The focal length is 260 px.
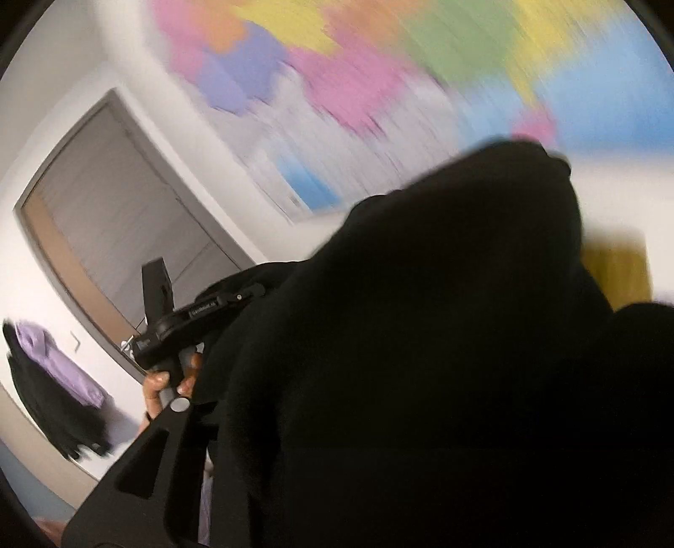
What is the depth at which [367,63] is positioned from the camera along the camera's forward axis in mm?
150

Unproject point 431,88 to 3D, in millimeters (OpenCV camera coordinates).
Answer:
(64, -125, 136)

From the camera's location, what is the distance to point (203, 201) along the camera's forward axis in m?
1.136

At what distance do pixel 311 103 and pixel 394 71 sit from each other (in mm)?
115

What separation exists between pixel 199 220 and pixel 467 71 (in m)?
1.294

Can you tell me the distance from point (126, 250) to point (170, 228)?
26.3 cm

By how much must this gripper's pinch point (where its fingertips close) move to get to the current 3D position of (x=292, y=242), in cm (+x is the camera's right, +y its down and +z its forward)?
(-13.0, -12.4, 62.3)

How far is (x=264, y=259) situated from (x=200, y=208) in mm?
434

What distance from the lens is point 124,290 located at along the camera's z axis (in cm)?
96.2

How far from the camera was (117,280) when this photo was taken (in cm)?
94.2

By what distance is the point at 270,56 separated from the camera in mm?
199

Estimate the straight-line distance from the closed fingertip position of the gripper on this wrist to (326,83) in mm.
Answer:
220

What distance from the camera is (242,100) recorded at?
304 millimetres

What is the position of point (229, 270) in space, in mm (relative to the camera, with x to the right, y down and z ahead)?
(-548, -11, 1253)

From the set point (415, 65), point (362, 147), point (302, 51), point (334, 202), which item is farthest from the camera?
point (334, 202)

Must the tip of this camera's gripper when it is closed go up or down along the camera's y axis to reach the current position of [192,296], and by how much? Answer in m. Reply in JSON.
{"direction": "down", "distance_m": 0.086}

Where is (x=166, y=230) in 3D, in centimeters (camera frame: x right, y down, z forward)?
(-83.6, -20.7, 106.8)

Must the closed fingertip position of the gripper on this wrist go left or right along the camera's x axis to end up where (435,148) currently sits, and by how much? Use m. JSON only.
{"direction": "right", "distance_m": 0.077}

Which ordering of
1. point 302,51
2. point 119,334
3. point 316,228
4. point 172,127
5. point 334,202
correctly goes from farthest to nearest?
1. point 119,334
2. point 172,127
3. point 316,228
4. point 334,202
5. point 302,51

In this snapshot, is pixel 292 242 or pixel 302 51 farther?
pixel 292 242

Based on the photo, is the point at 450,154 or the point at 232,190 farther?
the point at 232,190

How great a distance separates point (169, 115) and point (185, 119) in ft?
0.585

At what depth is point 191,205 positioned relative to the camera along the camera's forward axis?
1114 mm

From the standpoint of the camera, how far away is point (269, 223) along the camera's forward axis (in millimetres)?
776

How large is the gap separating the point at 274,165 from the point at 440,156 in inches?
12.55

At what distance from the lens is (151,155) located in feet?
3.148

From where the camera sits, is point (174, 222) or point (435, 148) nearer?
point (435, 148)
